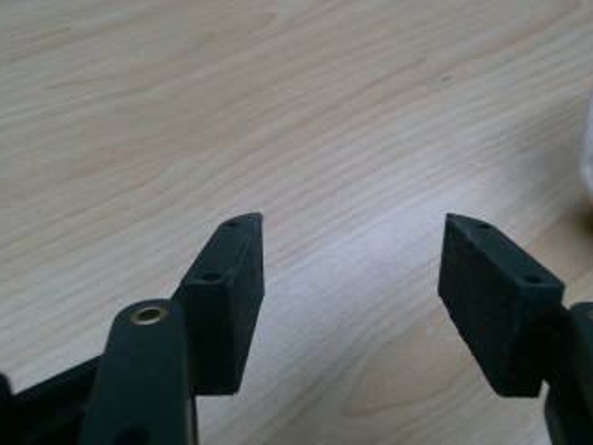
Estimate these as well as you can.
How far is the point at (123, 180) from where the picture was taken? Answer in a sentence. The camera is separated from the point at (123, 180) by 188 mm.
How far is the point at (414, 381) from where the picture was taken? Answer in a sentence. The camera is separated from the point at (414, 381) by 132 mm.
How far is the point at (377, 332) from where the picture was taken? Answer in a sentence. The camera is separated from the point at (377, 332) by 142 mm.
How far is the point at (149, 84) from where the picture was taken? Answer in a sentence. The camera is separated from the point at (149, 84) by 227 mm.
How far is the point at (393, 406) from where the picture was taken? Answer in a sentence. The camera is separated from the point at (393, 406) by 128 mm.
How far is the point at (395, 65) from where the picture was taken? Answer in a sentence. The camera is separated from the point at (395, 65) by 227 mm.
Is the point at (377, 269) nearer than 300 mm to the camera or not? yes
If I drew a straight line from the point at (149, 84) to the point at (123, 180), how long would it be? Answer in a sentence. The point at (123, 180) lies at a distance from the point at (149, 84) of about 70 mm.
